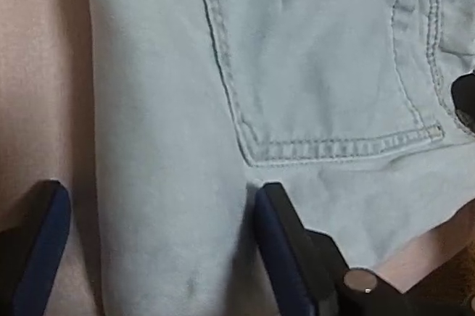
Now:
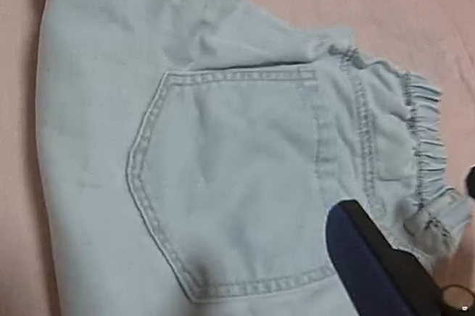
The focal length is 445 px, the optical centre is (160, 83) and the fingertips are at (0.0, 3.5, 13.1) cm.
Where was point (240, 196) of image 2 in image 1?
[322, 27]
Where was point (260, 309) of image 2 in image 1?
[334, 177]
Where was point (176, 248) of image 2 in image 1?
[239, 88]
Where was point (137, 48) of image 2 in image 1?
out of view
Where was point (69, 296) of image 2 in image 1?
[120, 136]
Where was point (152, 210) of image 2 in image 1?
[223, 30]
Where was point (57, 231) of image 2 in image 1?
[105, 40]
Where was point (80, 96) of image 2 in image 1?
out of view
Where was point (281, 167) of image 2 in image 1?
[367, 1]
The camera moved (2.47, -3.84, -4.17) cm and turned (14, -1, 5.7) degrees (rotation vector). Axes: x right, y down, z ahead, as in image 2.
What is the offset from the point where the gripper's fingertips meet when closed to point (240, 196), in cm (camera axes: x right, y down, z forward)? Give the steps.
Match in image 1: (322, 27)
Lens distortion: small
With the camera's turn undone = (322, 27) rotated by (-14, 1, -5.7) degrees = (329, 120)
Disparity in x = 329 - 240 = 89 px
Pixels from centre = 329 - 160 = 169 px
Depth = (focal length * move right - pixels from centre * move ahead) / disparity = (445 * 2.47 - 169 * (-4.17)) / 89 = (1099.15 - (-704.73)) / 89 = 1803.88 / 89 = 20.3 cm
Right of the camera ≈ 3.7 cm
Down from the camera ≈ 5.3 cm
Offset = (right, down, depth) - fingertips = (3.7, 5.3, 20.3) - (0.0, 3.5, 13.1) = (3.7, 1.8, 7.2) cm
Is that point where the fingertips would close? no
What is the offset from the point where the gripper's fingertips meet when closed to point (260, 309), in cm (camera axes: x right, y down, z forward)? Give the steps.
Match in image 1: (334, 177)
Lens distortion: large, but it mostly cancels out here
With the camera's turn undone = (334, 177) rotated by (-14, 1, -5.7) degrees = (373, 280)
Disparity in x = 373 - 260 = 113 px
Pixels from centre = 373 - 160 = 213 px
Depth = (focal length * move right - pixels from centre * move ahead) / disparity = (445 * 2.47 - 213 * (-4.17)) / 113 = (1099.15 - (-888.21)) / 113 = 1987.36 / 113 = 17.6 cm
Right of the camera ≈ 4.4 cm
Down from the camera ≈ 10.0 cm
Offset = (right, down, depth) - fingertips = (4.4, 10.0, 17.6) - (0.0, 3.5, 13.1) = (4.4, 6.5, 4.5) cm
Is that point where the fingertips would close? no
